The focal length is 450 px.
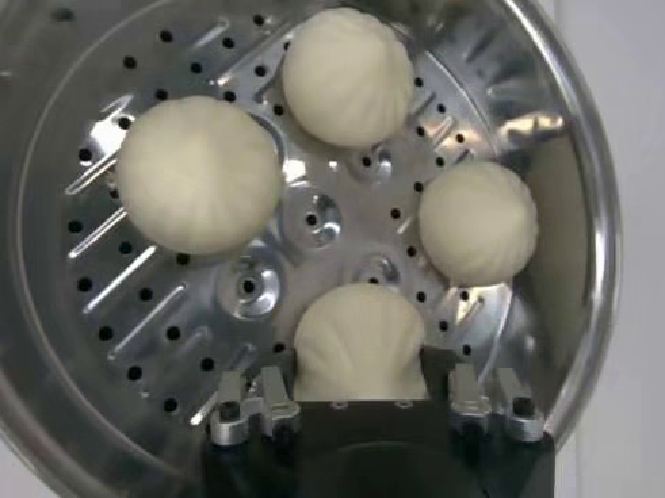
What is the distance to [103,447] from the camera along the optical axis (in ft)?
0.61

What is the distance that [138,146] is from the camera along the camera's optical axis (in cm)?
19.2

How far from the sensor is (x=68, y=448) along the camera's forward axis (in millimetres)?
151

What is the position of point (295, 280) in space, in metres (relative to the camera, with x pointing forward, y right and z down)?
(0.246, -0.020, 0.018)

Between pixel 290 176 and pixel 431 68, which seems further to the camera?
pixel 431 68

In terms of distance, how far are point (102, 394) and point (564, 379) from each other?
21.6 centimetres

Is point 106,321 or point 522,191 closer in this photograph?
point 106,321

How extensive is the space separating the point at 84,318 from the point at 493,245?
0.663 ft

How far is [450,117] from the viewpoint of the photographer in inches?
11.27

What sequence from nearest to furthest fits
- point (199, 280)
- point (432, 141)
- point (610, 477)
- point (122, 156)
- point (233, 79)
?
1. point (122, 156)
2. point (199, 280)
3. point (233, 79)
4. point (432, 141)
5. point (610, 477)

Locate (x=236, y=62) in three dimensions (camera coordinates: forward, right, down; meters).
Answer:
(0.256, -0.055, -0.106)

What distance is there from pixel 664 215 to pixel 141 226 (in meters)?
0.46

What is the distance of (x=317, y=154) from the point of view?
26.2 centimetres

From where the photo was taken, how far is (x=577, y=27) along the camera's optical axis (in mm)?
536

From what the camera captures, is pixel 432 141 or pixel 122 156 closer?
pixel 122 156

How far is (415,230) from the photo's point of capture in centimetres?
27.1

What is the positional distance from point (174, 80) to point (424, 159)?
0.15 m

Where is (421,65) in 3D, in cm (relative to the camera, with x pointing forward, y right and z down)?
(28.7, 5.7, -11.8)

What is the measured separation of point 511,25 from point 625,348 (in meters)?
0.35

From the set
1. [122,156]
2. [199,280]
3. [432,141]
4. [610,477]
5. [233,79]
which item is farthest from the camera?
[610,477]

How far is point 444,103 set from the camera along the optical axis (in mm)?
288

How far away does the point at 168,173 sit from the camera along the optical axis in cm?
18.7

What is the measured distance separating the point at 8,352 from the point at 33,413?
1.02 inches
